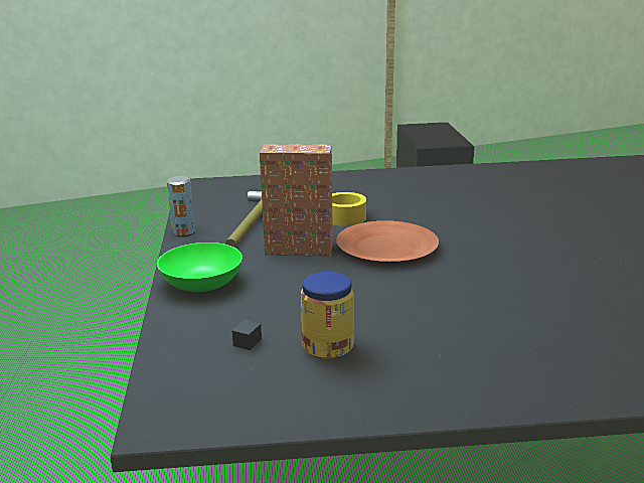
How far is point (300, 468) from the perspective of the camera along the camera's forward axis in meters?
2.21

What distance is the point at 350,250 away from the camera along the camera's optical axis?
5.071ft

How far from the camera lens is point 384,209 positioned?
179.8 centimetres

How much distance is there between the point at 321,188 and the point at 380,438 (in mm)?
625

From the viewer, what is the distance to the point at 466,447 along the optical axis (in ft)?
7.52

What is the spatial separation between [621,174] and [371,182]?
0.69 metres

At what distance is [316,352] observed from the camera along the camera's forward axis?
1.17 meters

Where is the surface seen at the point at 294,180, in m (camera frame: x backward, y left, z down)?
(-1.486, 0.057, -0.126)

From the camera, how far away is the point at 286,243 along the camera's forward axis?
1.54 metres

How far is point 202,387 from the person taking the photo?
3.640ft

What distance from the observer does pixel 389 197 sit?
1877mm

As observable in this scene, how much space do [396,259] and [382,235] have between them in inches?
5.43

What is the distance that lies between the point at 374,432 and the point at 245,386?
22.2 cm

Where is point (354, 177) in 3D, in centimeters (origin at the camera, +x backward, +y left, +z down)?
(-203.3, -9.2, -18.0)

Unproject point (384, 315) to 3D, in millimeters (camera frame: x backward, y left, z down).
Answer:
(-1310, -114, 134)

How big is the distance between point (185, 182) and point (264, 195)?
219 mm

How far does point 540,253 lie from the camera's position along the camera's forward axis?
5.078 feet

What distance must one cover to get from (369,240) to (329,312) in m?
0.49
